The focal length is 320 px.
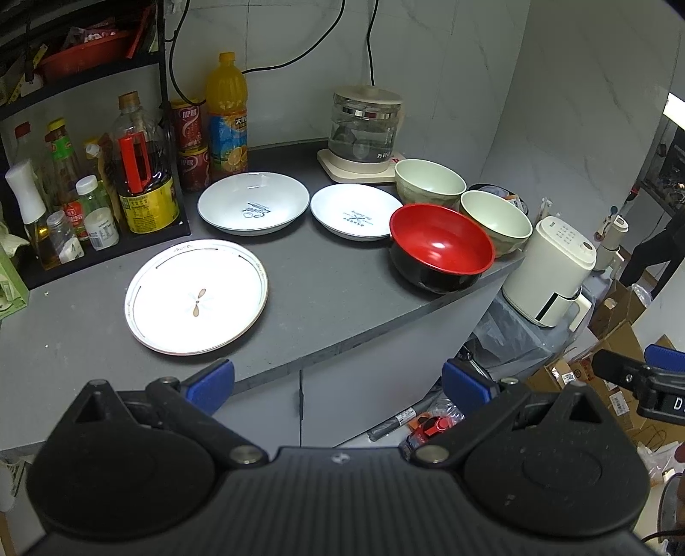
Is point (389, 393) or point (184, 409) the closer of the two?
point (184, 409)

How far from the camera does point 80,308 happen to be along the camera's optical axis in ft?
1.193

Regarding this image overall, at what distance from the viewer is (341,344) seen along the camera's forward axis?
1.301ft

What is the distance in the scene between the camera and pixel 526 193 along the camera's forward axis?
1.007 m

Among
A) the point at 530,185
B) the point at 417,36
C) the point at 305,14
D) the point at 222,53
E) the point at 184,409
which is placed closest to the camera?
the point at 184,409

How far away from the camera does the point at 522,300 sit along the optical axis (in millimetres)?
765

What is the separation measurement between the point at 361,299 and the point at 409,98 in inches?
25.53

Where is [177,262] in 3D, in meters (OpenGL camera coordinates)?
(-0.237, 0.036, -0.422)

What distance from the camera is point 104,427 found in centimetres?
5.7

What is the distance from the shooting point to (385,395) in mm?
716

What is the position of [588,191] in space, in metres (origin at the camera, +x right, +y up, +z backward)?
(0.817, 0.313, -0.780)

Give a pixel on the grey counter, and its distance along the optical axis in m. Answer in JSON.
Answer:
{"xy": [325, 291], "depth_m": 0.443}

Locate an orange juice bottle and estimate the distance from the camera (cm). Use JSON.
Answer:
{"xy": [226, 116], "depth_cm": 49.7}

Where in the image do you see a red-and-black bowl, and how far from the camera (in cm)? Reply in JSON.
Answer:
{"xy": [440, 248], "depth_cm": 50.3}

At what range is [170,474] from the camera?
48 mm

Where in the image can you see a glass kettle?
(364, 131)

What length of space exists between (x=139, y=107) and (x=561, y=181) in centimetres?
118.1

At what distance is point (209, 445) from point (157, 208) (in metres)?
0.482

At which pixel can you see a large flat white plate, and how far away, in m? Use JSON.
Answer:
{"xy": [197, 298], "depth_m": 0.400}

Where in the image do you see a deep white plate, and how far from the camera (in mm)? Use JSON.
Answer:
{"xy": [253, 208], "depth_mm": 557}

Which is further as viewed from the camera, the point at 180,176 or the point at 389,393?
the point at 389,393

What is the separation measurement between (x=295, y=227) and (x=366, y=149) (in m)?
0.235

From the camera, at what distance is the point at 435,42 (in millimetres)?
658
